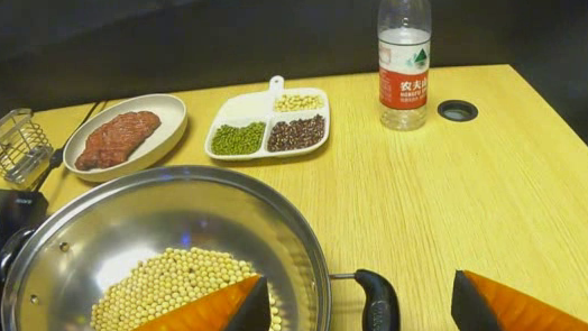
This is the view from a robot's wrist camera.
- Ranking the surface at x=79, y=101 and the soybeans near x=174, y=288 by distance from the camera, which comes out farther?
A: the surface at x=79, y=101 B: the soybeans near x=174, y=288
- A
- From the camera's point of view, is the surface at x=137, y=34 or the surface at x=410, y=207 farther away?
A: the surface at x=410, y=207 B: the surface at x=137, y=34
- B
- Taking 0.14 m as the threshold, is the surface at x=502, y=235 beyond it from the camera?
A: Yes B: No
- A
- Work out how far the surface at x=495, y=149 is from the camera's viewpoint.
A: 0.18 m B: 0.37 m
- B
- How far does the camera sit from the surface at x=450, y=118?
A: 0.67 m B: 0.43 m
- B
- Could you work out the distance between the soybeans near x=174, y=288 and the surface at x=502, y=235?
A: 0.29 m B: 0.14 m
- A
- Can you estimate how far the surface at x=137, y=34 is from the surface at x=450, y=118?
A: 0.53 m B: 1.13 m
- A
